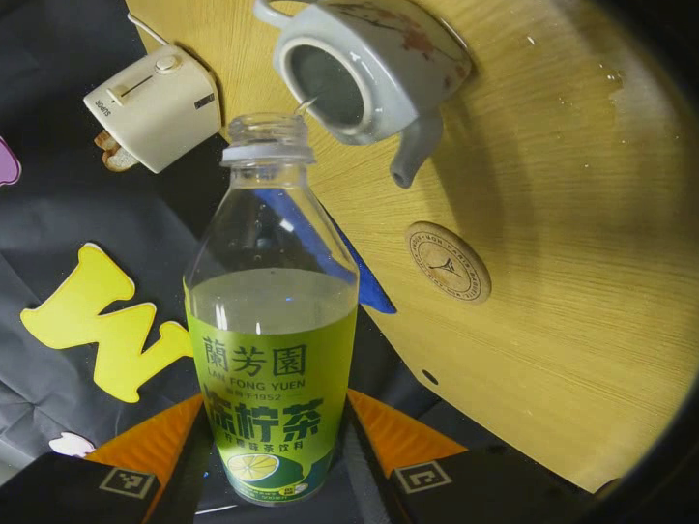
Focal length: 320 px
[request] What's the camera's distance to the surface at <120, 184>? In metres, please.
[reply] 0.429 m
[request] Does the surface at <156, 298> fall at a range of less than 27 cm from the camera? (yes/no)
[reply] No
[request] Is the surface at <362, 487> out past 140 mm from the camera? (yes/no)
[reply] No
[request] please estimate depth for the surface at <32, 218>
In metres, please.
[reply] 0.349 m
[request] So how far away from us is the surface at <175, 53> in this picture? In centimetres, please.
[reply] 25.1 cm
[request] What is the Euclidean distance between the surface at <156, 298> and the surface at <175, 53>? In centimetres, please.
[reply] 48.6 cm
